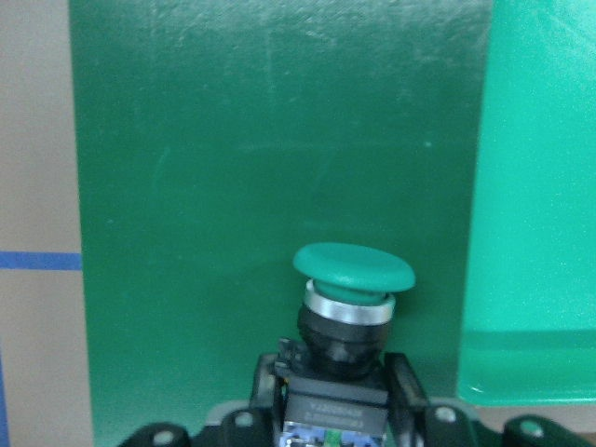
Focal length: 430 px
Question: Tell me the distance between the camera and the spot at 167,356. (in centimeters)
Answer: 17.1

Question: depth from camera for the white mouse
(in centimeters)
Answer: Not visible

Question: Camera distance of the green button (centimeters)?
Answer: 14.1

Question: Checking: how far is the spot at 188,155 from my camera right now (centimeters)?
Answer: 15.9

